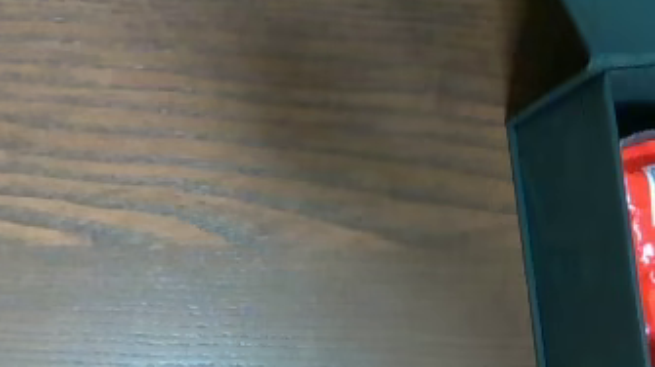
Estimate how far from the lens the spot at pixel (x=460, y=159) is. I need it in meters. 0.286 m.
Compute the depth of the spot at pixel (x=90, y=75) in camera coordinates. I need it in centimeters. 27.6 cm.
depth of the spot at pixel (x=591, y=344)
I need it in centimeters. 23.5 cm.
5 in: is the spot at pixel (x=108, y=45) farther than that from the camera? Yes.
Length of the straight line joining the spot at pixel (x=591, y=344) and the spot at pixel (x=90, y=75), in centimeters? 23.1 cm.
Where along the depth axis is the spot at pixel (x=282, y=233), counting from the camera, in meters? 0.275 m.
